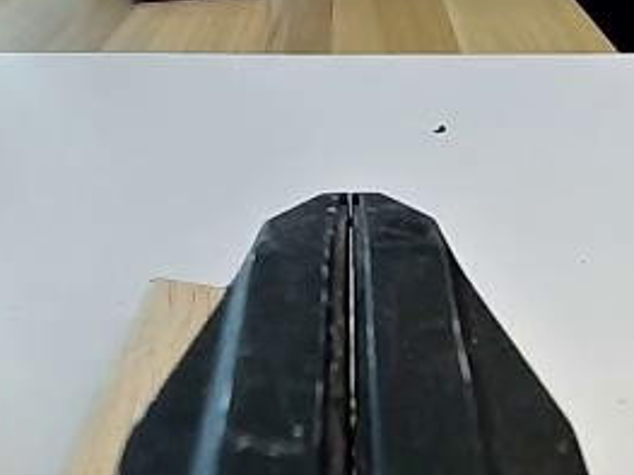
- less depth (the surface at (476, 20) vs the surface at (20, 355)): the surface at (20, 355)
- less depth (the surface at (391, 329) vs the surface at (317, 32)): the surface at (391, 329)
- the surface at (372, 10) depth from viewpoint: 487 mm
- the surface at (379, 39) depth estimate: 440 mm
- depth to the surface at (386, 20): 468 mm
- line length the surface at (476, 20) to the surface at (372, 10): 70 mm
